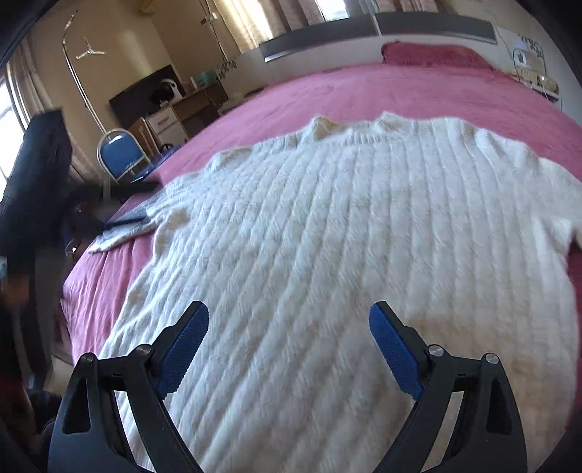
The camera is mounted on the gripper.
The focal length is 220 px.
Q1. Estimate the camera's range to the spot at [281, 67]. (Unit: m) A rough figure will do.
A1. 1.42 m

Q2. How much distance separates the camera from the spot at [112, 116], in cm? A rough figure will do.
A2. 133 cm

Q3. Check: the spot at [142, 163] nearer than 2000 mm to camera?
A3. Yes

